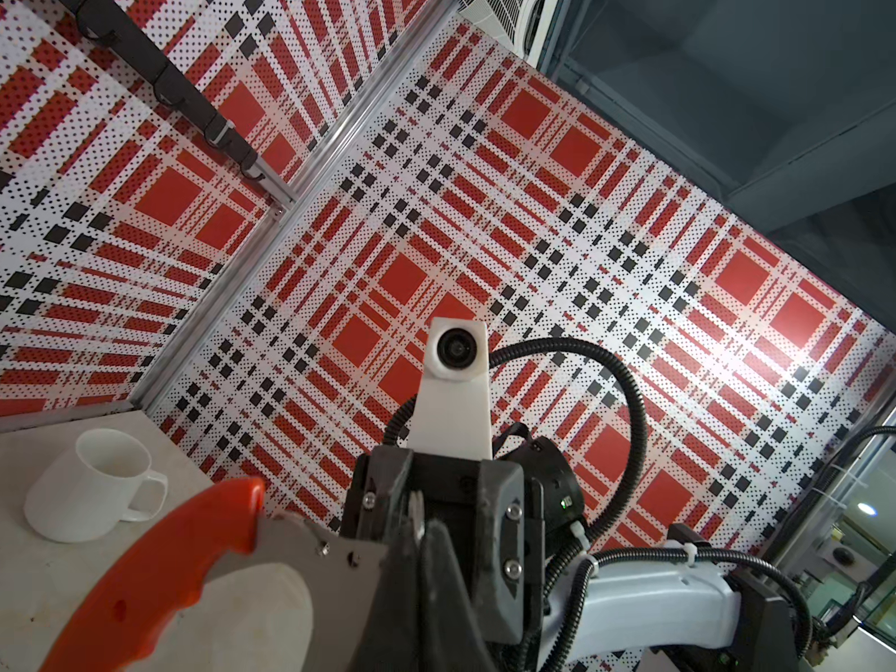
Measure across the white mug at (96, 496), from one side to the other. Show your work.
Actual size ≈ 9.7 cm
Edges: (58, 456), (120, 520)
Apparent size = √((120 - 58)² + (520 - 456)²) = 89 px
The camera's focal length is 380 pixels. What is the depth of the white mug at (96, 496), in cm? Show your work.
Distance from the camera = focal length · actual size / apparent size = 380 · 9.7 / 89 = 41.4 cm
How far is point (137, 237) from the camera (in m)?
0.530
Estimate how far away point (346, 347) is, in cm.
72.2
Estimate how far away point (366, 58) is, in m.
0.668
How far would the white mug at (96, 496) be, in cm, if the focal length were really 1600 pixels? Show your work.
Distance from the camera = focal length · actual size / apparent size = 1600 · 9.7 / 89 = 174.4 cm
